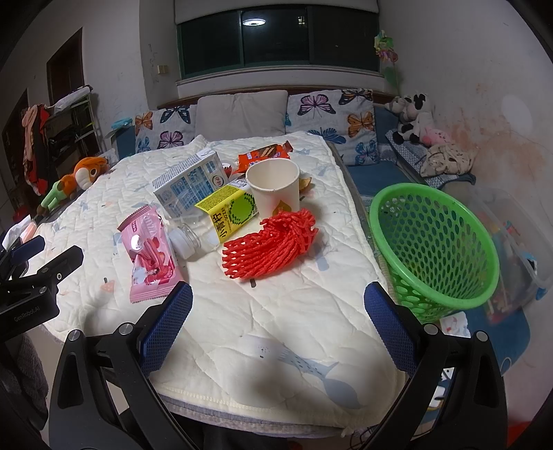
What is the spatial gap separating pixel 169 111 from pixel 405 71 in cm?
177.1

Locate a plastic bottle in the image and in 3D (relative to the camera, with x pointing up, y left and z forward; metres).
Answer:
(221,218), at (0.006, 0.073, 0.268)

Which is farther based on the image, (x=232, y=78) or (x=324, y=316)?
(x=232, y=78)

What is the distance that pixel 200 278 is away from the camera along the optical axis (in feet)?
0.773

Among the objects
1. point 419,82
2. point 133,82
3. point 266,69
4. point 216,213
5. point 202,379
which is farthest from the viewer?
point 266,69

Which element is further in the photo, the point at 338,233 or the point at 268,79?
the point at 268,79

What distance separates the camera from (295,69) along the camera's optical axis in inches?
63.18

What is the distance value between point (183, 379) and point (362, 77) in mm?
2286

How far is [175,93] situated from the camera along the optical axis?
1.696m

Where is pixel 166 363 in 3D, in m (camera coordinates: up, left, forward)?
(-0.136, 0.108, 0.152)

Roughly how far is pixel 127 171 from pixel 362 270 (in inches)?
28.05

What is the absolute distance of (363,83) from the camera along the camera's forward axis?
1610mm

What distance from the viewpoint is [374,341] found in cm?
16.5

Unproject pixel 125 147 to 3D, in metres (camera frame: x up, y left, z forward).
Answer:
(0.631, 1.269, 1.360)

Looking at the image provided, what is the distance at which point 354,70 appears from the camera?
1.553 meters

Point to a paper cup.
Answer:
(275, 187)

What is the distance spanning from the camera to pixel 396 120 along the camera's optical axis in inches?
45.78

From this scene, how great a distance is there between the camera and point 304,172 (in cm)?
43.4

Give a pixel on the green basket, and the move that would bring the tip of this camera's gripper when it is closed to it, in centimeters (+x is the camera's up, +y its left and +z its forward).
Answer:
(436, 242), offset (-0.8, -35.9, 25.9)

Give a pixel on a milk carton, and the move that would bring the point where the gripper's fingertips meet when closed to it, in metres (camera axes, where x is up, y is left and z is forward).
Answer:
(190, 182), offset (0.095, 0.127, 0.155)

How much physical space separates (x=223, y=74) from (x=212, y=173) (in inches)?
77.44
